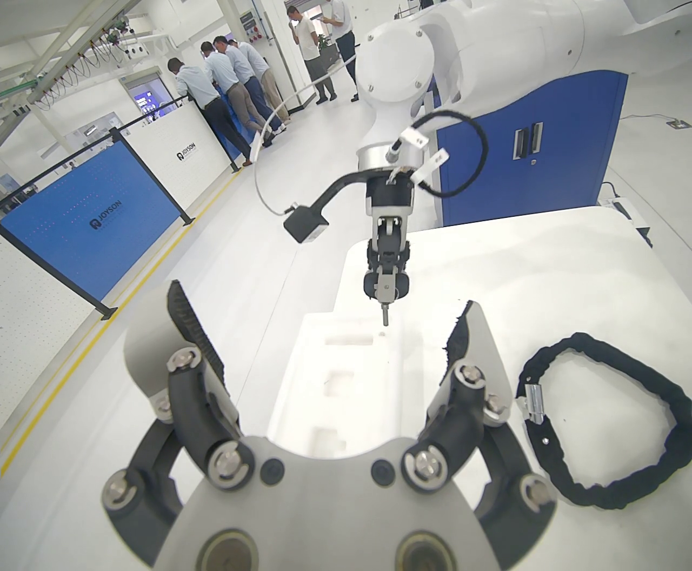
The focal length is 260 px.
depth of the blue cabinet @ 540,145
Report lengths in feet. Format: JSON
Answer:
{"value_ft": 3.0}
Let me know the depth of the surface at 190,257. Report lengths in feet. Format: JSON
Answer:
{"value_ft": 8.3}
The surface at 130,81 further away than the surface at 326,216? Format: JSON
Answer:
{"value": true}
Do you think the surface at 97,260 or the surface at 310,150 is closer to the camera? Format: JSON
Answer:
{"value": "surface at 97,260"}
